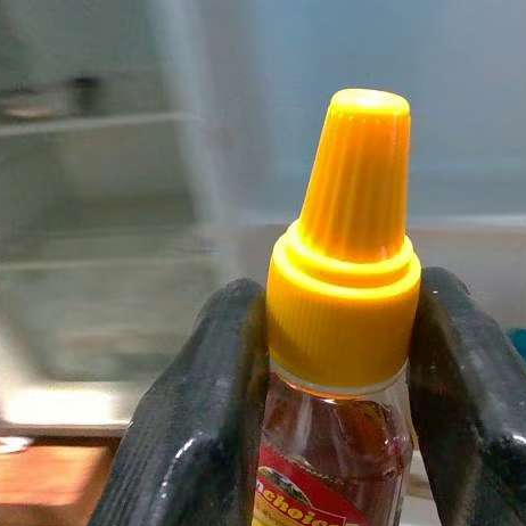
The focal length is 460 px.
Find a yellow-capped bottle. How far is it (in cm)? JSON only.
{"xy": [343, 285], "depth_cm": 7.3}
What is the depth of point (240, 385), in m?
0.064
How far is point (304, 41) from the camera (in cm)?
29.4
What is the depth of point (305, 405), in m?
0.086
